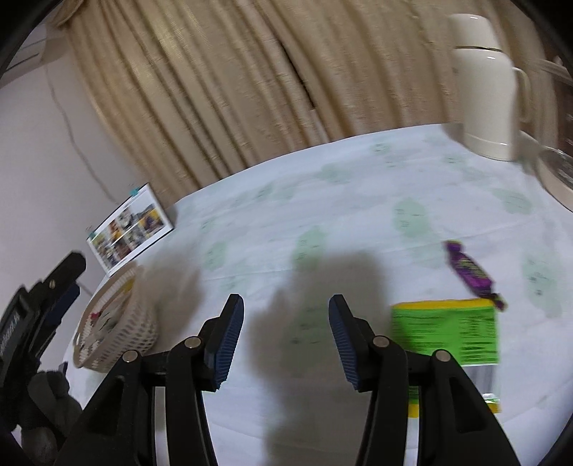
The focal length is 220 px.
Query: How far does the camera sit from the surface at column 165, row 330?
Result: 24.5 centimetres
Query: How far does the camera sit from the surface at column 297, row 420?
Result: 11.9 centimetres
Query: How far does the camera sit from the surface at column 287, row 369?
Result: 15.5 centimetres
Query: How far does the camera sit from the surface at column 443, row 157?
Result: 26.7 centimetres
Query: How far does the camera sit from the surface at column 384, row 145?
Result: 36.1 centimetres
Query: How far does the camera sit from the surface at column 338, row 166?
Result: 37.3 centimetres
